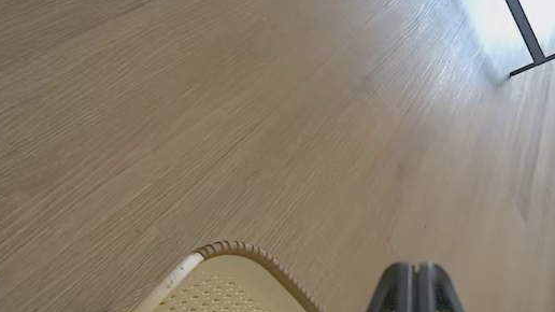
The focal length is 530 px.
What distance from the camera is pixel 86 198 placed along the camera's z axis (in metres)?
0.57

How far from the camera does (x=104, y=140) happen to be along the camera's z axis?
611mm

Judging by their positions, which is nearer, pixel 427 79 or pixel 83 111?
pixel 83 111

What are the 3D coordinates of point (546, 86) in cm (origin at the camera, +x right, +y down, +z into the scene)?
(108.4, -30.4, 200.4)

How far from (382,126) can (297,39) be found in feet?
0.74

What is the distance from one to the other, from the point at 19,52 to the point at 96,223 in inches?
6.91

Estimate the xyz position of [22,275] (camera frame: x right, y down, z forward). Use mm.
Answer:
(-211, 104, 509)

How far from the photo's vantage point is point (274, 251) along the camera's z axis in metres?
0.70

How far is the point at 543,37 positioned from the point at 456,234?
156.3cm

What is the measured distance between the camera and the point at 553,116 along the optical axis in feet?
6.28

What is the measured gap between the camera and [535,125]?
170.8 centimetres

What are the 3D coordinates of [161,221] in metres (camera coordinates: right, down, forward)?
(-0.121, 0.071, 0.617)

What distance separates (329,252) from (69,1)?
0.43 m

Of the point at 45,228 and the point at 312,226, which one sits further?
the point at 312,226

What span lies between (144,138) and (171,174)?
0.157 ft

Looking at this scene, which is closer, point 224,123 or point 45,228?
point 45,228

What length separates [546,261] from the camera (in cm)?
140.6

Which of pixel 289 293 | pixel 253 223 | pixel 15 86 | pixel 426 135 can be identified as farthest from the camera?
pixel 426 135

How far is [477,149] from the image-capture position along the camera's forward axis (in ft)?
4.21

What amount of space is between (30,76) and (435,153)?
769 mm

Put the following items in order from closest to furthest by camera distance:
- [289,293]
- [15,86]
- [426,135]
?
[289,293] < [15,86] < [426,135]

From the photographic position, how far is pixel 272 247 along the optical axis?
2.309 ft

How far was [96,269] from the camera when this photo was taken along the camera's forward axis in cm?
55.1
